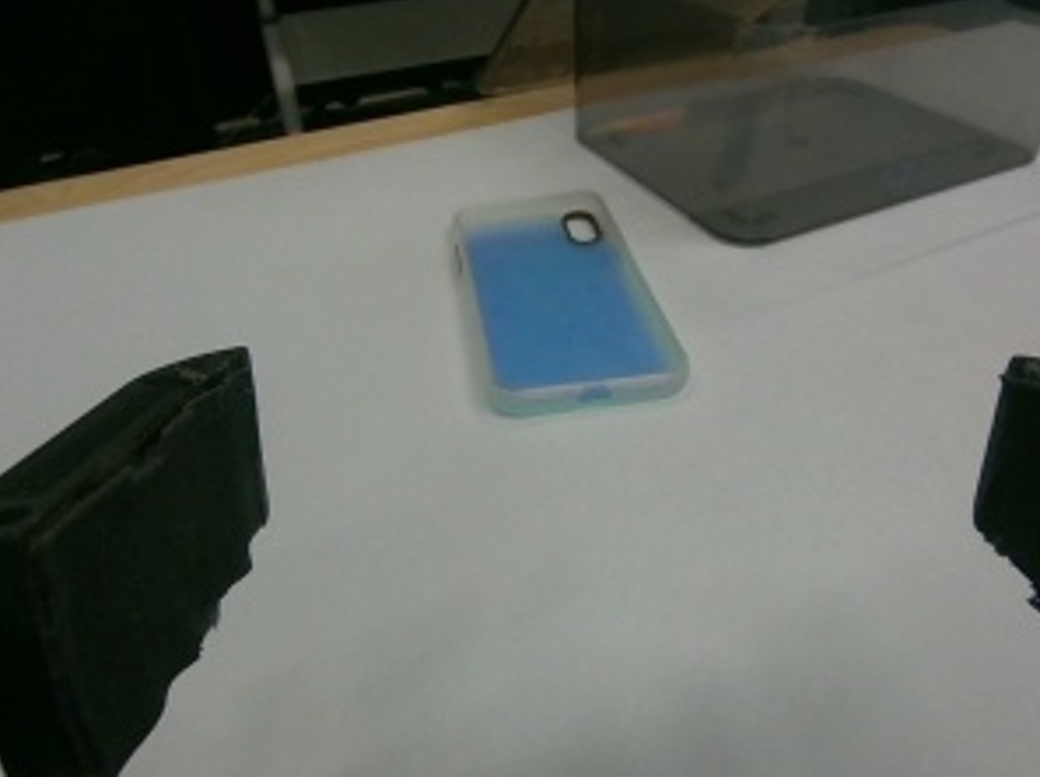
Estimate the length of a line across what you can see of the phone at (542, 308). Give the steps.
True size ≈ 7.5 cm
Opposite edges: (474, 324), (645, 285)
Size in pixels = √((645 - 474)² + (324 - 285)²) = 175 px
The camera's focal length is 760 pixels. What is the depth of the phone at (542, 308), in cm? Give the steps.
Depth = focal length × true size / size in pixels = 760 × 7.5 / 175 = 32.6 cm
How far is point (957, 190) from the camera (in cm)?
39.8
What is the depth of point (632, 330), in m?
0.301
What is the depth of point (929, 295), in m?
0.322
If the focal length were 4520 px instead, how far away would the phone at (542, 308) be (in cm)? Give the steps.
Depth = focal length × true size / size in pixels = 4520 × 7.5 / 175 = 193.7 cm
